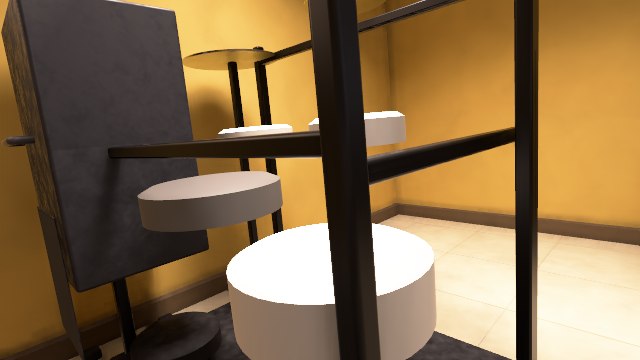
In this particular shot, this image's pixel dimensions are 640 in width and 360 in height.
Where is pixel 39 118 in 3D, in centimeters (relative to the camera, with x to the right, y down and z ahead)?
(-75.9, -16.6, 94.1)

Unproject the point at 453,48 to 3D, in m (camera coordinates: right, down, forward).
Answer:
(1.006, -0.991, 2.620)

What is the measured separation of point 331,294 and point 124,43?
1013 millimetres

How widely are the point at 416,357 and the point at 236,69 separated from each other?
1.41 m

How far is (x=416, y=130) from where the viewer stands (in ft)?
9.67

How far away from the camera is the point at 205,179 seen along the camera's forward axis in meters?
1.05

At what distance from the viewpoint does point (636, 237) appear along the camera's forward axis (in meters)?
2.01

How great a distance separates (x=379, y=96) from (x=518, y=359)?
7.818 feet

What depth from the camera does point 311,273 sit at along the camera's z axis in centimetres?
57.1

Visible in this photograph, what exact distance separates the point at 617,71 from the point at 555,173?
0.67 m

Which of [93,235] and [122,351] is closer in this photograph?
[93,235]

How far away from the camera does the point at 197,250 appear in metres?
1.26

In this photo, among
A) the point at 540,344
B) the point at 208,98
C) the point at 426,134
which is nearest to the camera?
the point at 540,344

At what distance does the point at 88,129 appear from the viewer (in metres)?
1.01

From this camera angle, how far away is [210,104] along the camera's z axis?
1.87m

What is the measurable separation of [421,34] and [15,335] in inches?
118.75

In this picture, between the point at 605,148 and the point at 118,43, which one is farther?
the point at 605,148

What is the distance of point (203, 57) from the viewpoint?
1495 mm

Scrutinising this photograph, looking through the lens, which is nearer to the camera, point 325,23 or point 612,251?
point 325,23

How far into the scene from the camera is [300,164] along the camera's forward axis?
234.6 centimetres

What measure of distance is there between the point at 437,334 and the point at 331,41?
1.26m

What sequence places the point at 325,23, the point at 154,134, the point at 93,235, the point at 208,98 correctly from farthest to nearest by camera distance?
1. the point at 208,98
2. the point at 154,134
3. the point at 93,235
4. the point at 325,23

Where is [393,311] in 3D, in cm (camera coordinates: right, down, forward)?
(11.0, 19.8, 52.2)
